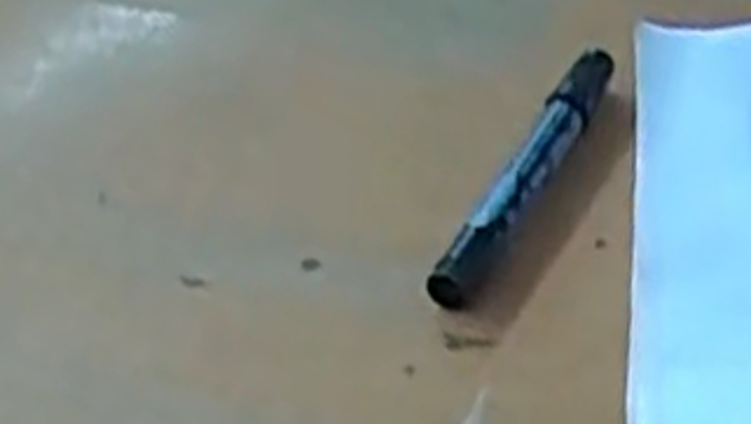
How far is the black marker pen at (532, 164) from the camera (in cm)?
56.2
